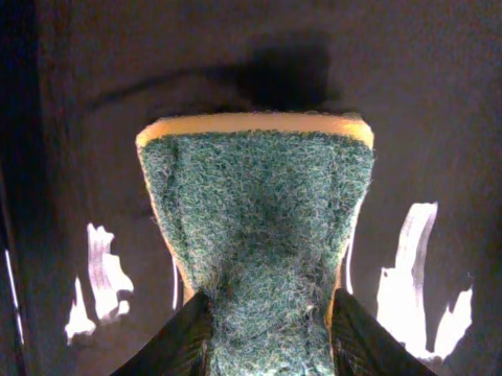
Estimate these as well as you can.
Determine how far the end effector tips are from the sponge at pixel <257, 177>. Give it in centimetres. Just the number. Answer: 4.0
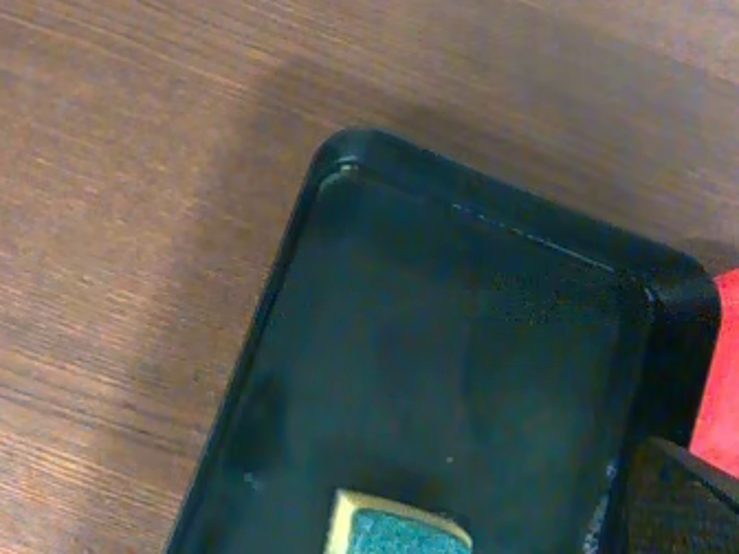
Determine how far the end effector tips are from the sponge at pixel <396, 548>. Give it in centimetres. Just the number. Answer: 21.4
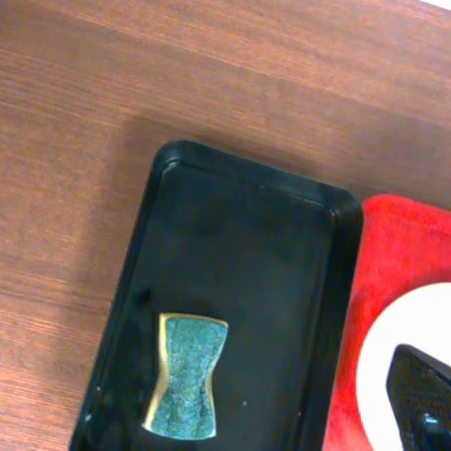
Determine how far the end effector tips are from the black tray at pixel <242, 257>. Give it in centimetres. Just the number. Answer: 27.6
